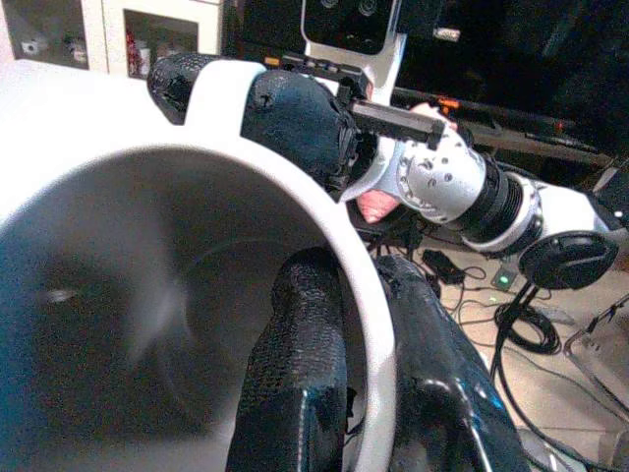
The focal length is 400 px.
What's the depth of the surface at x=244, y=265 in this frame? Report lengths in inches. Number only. 4.5
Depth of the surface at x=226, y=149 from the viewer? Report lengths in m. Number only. 0.065
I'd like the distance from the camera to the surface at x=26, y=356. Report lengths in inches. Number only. 2.9
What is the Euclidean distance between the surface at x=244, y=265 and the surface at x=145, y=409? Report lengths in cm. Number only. 4.5
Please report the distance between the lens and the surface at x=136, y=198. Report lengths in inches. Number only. 3.3
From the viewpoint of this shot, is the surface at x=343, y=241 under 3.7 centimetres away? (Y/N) N
